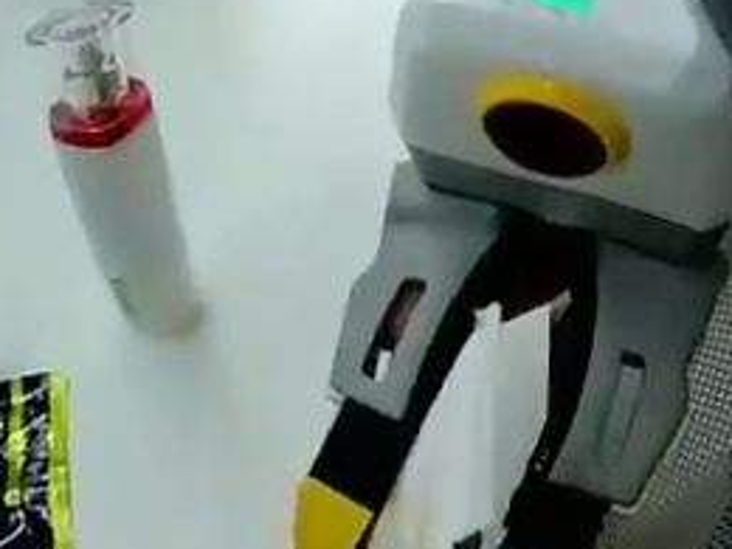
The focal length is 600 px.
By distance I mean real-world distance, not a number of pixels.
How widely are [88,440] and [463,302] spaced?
0.202m

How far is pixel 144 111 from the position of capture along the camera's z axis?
0.740ft

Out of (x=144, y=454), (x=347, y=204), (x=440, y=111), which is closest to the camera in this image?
(x=440, y=111)

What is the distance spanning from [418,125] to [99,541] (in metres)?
0.218

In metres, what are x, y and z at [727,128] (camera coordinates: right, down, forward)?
(0.062, -0.026, 0.087)

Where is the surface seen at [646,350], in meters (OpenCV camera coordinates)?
(0.064, 0.017, 0.125)

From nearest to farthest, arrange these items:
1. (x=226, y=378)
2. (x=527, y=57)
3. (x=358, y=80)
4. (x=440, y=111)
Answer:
(x=527, y=57)
(x=440, y=111)
(x=226, y=378)
(x=358, y=80)

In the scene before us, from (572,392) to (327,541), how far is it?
7.0 cm

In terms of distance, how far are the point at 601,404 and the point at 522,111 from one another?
70 millimetres

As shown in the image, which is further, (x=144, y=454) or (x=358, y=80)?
(x=358, y=80)

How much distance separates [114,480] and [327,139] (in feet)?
0.931

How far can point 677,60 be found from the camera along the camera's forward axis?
0.265 ft

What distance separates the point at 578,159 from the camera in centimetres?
10.1

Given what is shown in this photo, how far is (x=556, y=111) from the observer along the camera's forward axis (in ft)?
0.300

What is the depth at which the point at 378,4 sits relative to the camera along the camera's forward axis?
64.2 centimetres

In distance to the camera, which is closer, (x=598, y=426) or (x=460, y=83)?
(x=460, y=83)

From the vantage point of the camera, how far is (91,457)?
248 millimetres

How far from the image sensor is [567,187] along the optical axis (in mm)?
118

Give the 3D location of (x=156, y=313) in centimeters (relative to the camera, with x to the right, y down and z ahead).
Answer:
(-10.6, 1.9, 28.7)

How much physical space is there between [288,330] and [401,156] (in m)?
0.173

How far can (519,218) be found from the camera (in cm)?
15.0

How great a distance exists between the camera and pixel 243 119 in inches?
17.73

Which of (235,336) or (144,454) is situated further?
(235,336)
